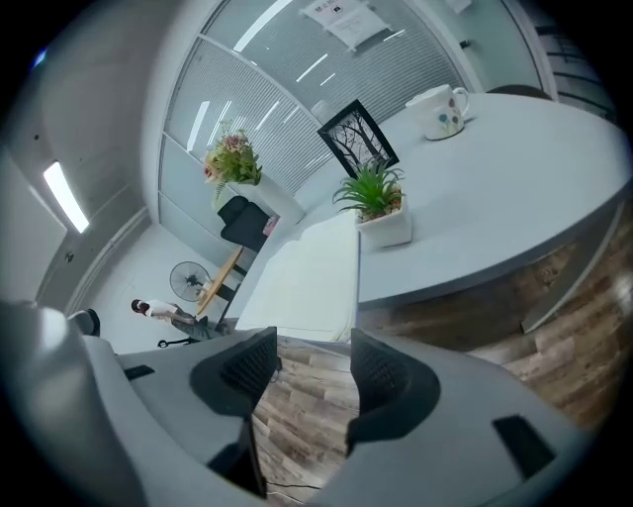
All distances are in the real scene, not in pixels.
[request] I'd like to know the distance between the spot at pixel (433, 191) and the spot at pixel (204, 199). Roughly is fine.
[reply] 224cm
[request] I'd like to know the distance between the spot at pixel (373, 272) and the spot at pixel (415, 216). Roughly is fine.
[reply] 8cm
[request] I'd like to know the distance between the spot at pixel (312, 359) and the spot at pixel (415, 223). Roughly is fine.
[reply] 110cm
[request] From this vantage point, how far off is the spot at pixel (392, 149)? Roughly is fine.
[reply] I'd estimate 25cm.
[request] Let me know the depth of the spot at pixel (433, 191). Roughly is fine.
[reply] Roughly 15cm from the viewpoint.
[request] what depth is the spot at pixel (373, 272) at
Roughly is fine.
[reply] That's 15cm.
